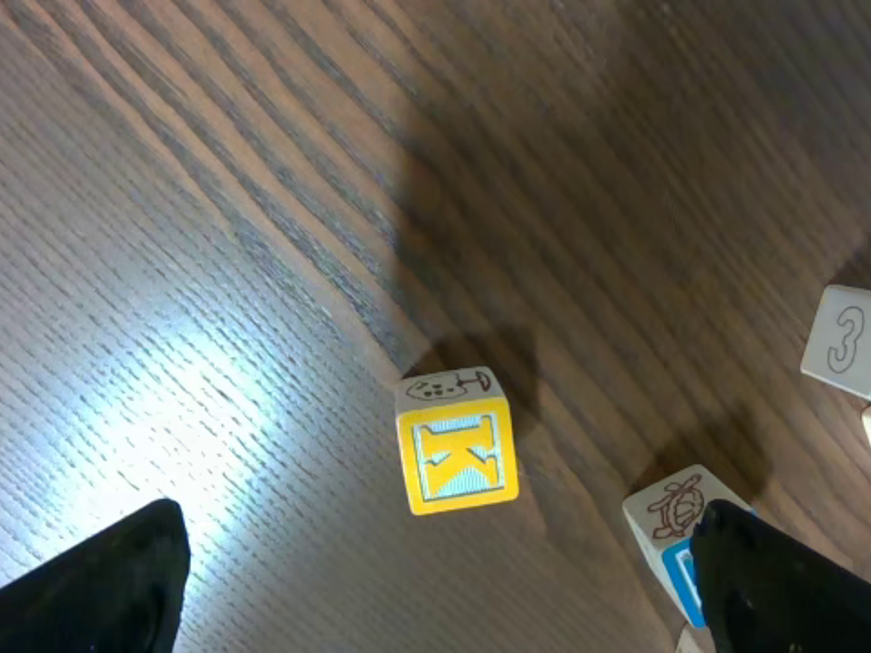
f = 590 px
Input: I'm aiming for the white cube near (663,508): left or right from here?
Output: right
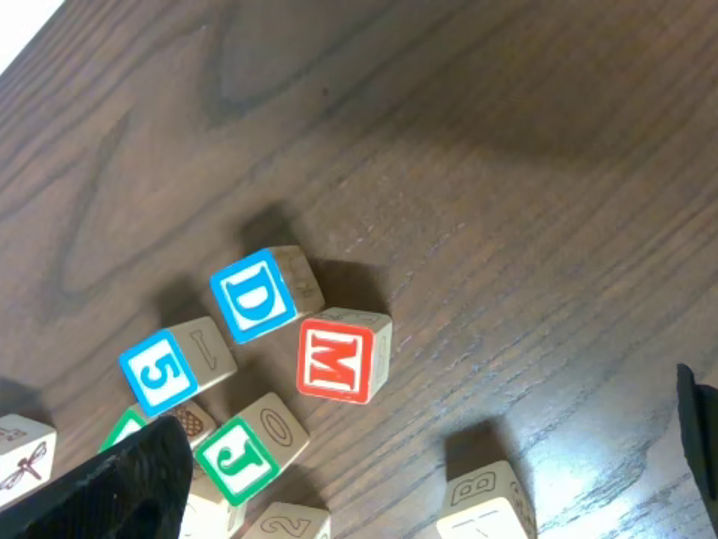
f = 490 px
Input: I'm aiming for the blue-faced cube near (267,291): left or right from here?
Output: left
